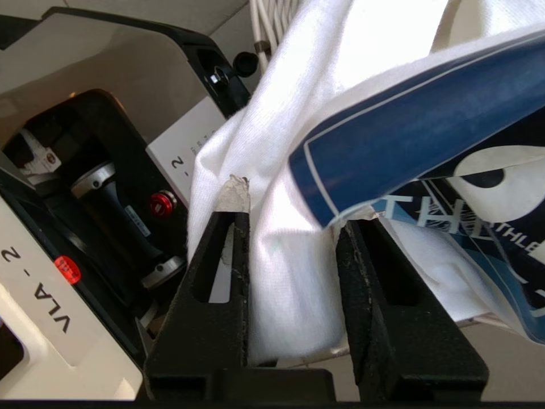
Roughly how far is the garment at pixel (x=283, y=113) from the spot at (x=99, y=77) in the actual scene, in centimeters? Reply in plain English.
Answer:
approx 28.6 cm
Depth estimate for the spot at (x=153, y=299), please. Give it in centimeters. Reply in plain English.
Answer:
Estimated at 39.8 cm.
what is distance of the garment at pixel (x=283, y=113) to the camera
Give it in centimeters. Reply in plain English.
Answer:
The depth is 13.2 cm.
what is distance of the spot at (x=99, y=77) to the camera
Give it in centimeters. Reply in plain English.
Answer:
I'd say 34.4 cm.
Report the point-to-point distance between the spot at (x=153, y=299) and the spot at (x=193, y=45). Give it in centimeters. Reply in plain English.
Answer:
roughly 26.5 cm
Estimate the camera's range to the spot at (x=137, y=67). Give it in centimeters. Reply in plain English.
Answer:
I'd estimate 32.4 cm.
